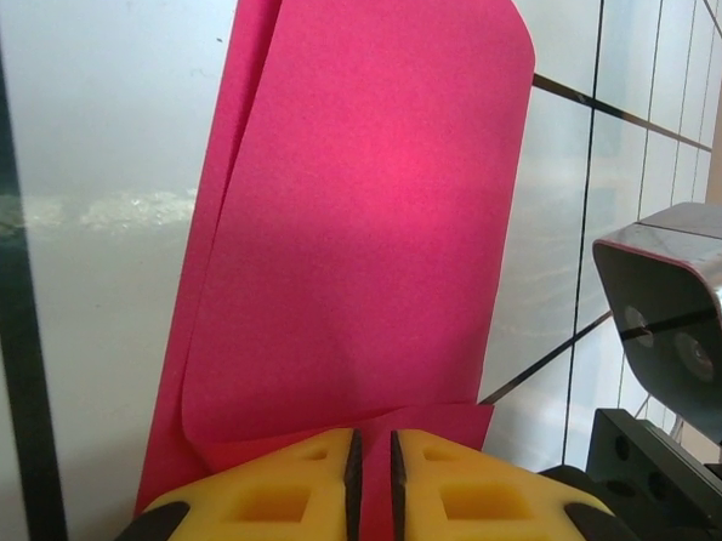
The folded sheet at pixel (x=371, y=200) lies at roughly 9.8 centimetres from the camera.
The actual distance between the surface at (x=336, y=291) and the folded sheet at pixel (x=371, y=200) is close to 2.0 centimetres.
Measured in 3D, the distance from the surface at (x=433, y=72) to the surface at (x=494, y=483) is 8.6 centimetres.
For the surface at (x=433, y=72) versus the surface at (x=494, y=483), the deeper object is the surface at (x=433, y=72).
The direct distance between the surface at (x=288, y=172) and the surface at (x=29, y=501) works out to 5.7 centimetres.
